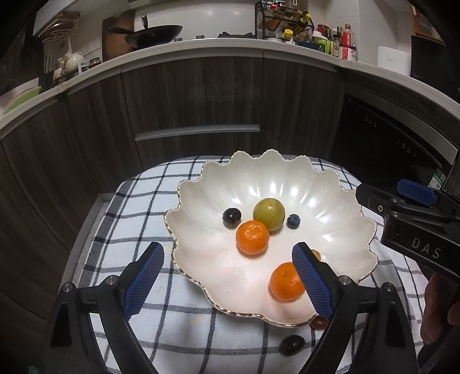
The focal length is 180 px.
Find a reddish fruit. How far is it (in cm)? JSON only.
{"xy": [318, 322], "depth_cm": 14.4}
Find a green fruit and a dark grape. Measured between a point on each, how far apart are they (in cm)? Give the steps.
Green fruit: pixel (269, 213), depth: about 23.2 cm
Dark grape: pixel (231, 218), depth: about 25.1 cm
Difference in the image plane: about 5.2 cm
Depth difference = 25.1 - 23.2 = 1.9 cm
Distance = sqrt(difference in the image plane^2 + depth difference^2) = sqrt(5.2^2 + 1.9^2) = 5.5 cm
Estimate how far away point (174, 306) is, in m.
0.176
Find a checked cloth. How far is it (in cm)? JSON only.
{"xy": [149, 201], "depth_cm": 30.6}
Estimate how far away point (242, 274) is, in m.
0.206
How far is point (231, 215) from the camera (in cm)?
25.2
